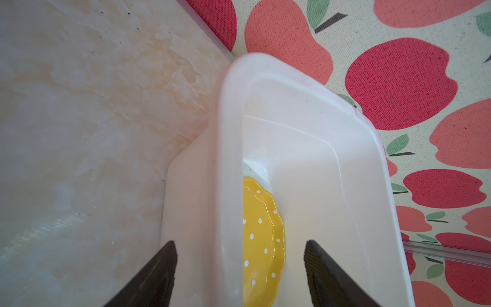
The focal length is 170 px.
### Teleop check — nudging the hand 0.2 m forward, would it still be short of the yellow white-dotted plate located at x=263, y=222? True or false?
false

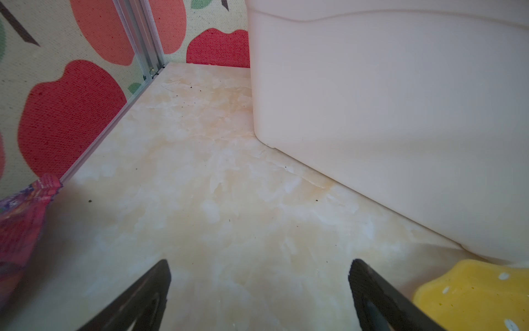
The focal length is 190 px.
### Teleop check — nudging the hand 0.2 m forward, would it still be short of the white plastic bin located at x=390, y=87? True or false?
false

